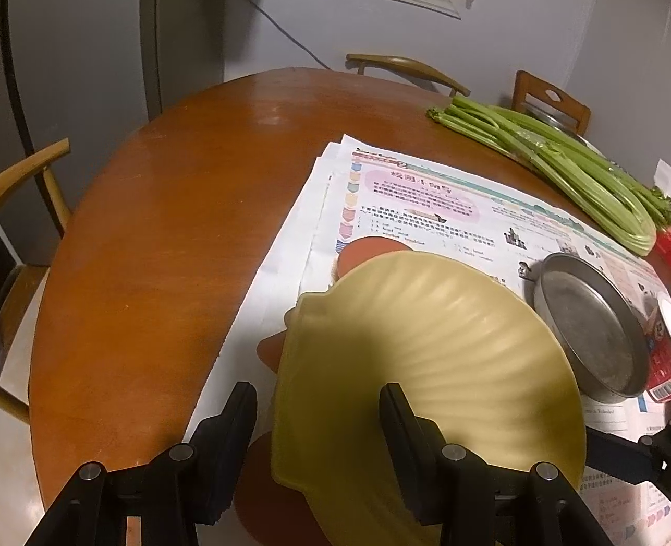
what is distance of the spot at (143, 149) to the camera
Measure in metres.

0.271

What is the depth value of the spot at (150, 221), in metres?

0.200

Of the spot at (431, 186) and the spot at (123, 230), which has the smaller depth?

spot at (123, 230)

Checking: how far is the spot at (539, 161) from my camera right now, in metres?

0.377

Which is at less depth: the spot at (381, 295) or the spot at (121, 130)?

spot at (381, 295)

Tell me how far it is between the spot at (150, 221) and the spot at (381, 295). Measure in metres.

0.168

